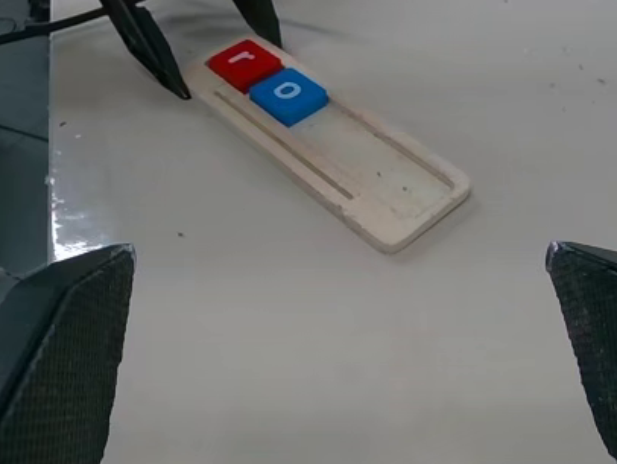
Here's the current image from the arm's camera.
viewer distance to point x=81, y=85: 0.323m
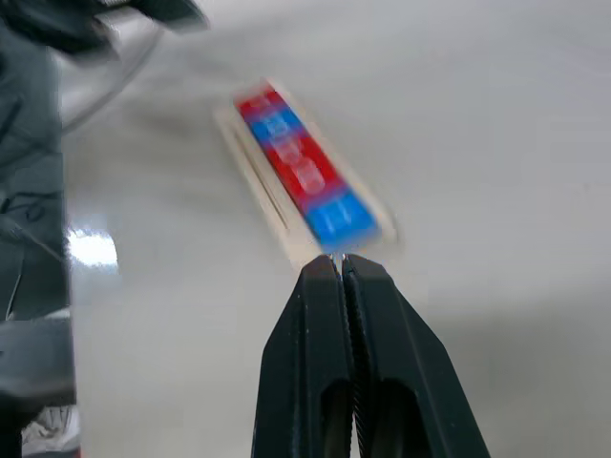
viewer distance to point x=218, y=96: 0.302m
